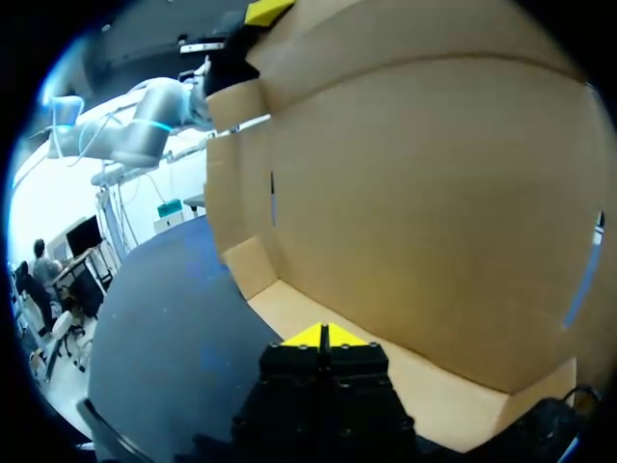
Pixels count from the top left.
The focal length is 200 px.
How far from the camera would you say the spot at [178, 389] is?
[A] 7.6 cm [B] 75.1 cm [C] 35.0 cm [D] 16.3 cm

A

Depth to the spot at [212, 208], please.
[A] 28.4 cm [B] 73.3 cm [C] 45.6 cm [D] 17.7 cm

D

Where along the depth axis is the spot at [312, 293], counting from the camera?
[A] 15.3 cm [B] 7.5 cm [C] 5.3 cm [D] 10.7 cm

A

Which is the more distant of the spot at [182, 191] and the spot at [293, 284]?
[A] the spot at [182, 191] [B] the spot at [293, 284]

A

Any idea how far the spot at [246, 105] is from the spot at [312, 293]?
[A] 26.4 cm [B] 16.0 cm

B

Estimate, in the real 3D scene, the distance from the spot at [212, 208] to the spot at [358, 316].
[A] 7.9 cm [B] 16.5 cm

B

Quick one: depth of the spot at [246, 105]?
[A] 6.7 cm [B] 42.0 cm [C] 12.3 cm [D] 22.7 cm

C

